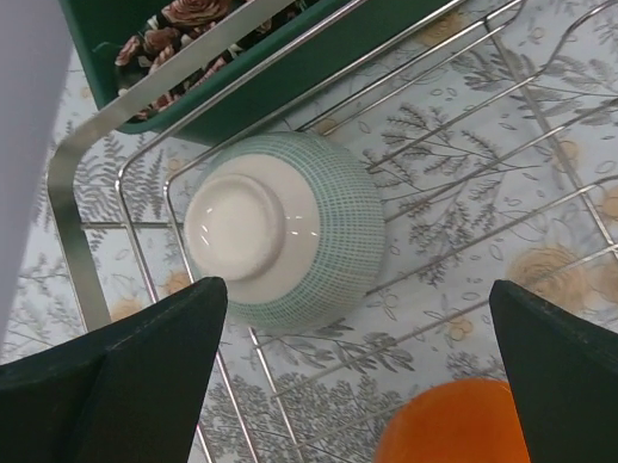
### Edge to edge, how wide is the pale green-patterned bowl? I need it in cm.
9.4

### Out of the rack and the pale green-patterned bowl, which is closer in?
pale green-patterned bowl

